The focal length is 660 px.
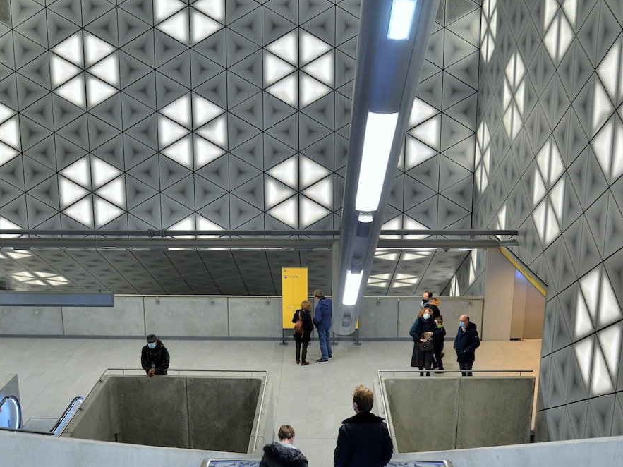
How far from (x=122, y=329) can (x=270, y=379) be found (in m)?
5.46

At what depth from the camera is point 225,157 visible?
20.5 m

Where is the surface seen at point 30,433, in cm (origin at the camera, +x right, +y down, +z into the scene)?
(-131, 94, 307)

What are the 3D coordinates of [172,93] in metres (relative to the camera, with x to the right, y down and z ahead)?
(-4.20, -4.23, 20.06)

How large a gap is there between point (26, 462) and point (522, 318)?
57.5 ft

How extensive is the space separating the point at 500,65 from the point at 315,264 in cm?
901

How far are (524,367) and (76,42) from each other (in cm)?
1565

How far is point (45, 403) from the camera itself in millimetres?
13993

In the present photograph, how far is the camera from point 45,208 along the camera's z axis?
21.1 m

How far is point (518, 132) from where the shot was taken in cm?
1522

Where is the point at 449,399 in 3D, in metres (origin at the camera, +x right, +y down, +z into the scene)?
(2.89, 3.47, 13.61)

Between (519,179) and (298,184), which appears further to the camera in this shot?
(298,184)

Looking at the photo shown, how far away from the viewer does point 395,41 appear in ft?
24.6

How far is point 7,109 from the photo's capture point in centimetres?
2041

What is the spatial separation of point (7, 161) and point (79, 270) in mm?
4402

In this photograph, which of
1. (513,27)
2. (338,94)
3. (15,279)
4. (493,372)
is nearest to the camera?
(493,372)

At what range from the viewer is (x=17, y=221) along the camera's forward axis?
833 inches

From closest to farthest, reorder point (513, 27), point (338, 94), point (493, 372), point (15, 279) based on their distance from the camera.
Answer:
1. point (493, 372)
2. point (513, 27)
3. point (338, 94)
4. point (15, 279)

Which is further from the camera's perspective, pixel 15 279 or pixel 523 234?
pixel 15 279

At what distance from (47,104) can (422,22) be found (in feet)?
53.1

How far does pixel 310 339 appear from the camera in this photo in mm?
16193

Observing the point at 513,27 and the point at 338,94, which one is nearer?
the point at 513,27

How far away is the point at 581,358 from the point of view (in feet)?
35.8
